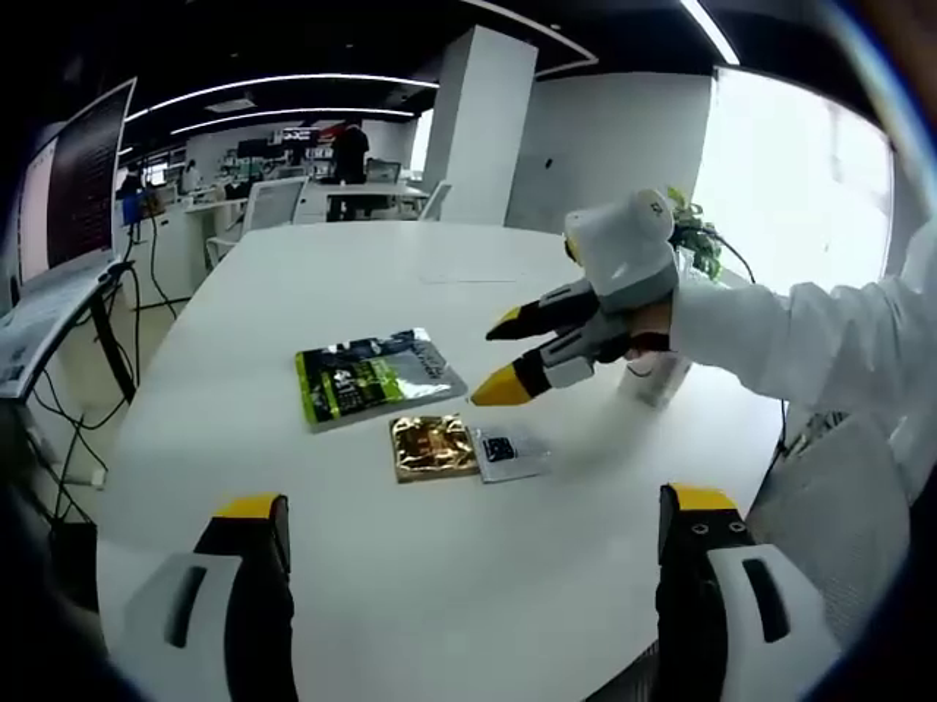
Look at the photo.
the small gold packet at (434, 449) camera depth = 242 millimetres
width of the small gold packet at (434, 449) in scene = 64 millimetres
